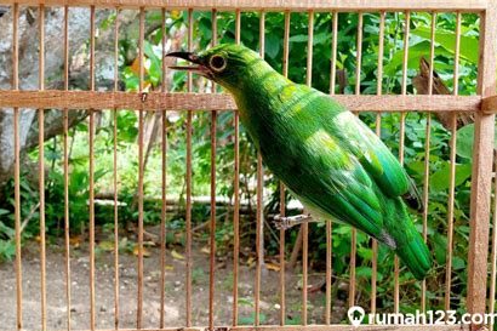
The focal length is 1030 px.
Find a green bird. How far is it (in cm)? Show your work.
Location: (318, 150)
Edge pixels: (209, 49), (429, 255)
Span in the image = sqrt((429 - 209)^2 + (255 - 49)^2) = 301 px
Actual span: about 17.9 cm
Depth = focal length * actual span / span in the image = 1030 * 17.9 / 301 = 61.3 cm
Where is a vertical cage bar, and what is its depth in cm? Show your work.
Location: (91, 171)
Edge pixels: (91, 6), (91, 329)
Span in the image = 329 - 6 = 323 px
Actual span: about 20.6 cm
Depth = focal length * actual span / span in the image = 1030 * 20.6 / 323 = 65.7 cm
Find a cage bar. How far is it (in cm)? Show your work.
Location: (66, 164)
Edge pixels: (66, 6), (68, 329)
Span in the image = sqrt((68 - 66)^2 + (329 - 6)^2) = 323 px
Actual span: about 20.4 cm
Depth = focal length * actual span / span in the image = 1030 * 20.4 / 323 = 65.1 cm
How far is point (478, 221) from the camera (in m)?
0.671
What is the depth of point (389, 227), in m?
0.617
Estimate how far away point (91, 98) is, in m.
0.646
